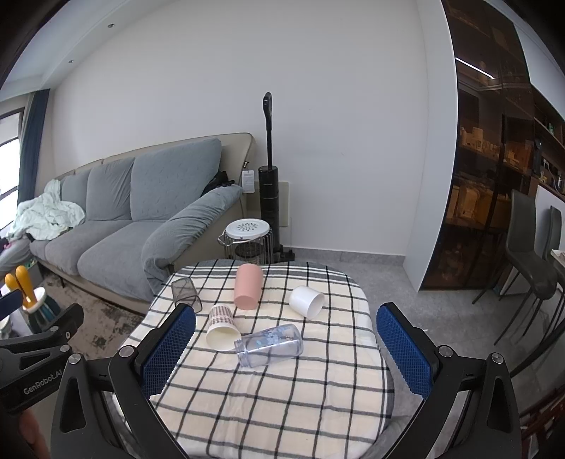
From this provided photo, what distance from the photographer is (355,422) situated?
10.52 inches

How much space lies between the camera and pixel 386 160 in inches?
49.54

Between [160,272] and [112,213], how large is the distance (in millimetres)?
1253

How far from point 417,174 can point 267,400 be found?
1.54 meters

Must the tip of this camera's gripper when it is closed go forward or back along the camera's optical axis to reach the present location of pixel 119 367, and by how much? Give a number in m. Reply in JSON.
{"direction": "back", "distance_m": 0.077}

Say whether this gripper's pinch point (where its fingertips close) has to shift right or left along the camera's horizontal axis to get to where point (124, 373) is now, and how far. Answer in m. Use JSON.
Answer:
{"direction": "left", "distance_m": 0.057}

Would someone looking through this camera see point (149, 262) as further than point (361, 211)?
No

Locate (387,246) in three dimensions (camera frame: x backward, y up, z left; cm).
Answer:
(-154.8, -3.5, -79.2)

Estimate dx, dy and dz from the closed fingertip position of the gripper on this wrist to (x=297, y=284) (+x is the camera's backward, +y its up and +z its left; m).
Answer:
(-0.497, -0.087, -0.037)

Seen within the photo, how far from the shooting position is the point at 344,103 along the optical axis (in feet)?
3.73

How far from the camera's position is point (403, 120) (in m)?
1.10

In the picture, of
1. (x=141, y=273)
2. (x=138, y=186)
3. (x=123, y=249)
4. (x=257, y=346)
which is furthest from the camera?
(x=138, y=186)

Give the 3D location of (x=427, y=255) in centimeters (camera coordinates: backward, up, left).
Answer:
(-120.6, -8.7, -93.9)

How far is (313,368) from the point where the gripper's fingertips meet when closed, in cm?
33.8

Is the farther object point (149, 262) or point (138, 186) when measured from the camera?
point (138, 186)

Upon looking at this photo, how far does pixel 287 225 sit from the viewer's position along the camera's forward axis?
1580mm

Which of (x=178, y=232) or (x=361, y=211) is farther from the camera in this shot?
(x=361, y=211)

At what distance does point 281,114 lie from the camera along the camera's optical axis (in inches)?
48.48

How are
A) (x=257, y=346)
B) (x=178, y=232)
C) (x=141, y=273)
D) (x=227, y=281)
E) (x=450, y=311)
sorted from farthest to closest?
1. (x=450, y=311)
2. (x=141, y=273)
3. (x=178, y=232)
4. (x=227, y=281)
5. (x=257, y=346)

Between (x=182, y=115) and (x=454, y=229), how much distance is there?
2086 mm

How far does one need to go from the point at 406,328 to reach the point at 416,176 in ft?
5.07

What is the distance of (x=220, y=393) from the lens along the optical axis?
0.32 meters

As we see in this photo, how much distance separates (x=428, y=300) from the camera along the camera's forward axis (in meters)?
1.20

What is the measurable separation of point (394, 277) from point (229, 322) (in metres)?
1.39

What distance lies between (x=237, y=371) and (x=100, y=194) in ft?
6.28

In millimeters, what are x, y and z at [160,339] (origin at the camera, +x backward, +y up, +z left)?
(-74, -40, 52)

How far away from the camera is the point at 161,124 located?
4.398 feet
